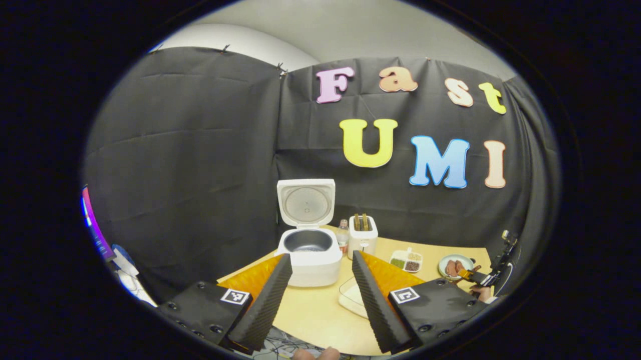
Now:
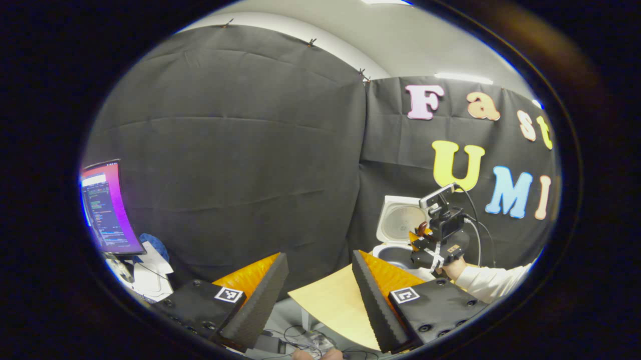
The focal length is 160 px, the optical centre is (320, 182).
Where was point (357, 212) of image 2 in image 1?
hidden
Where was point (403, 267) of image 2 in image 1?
[319, 249]
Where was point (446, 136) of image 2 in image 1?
[354, 114]
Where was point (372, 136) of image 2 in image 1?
[284, 126]
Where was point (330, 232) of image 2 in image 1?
[258, 223]
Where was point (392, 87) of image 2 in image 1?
[305, 76]
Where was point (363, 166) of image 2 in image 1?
[280, 155]
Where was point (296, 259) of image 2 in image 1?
[231, 251]
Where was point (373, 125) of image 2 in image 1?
[285, 115]
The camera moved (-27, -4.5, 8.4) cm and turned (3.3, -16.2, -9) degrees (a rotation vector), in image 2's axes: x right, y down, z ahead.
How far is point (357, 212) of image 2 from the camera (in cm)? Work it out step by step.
Match in image 1: hidden, so can't triangulate
Depth by eye: about 125.2 cm
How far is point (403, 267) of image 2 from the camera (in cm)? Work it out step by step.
Match in image 1: (319, 249)
Lens distortion: too large to triangulate
Depth by eye: about 60.2 cm
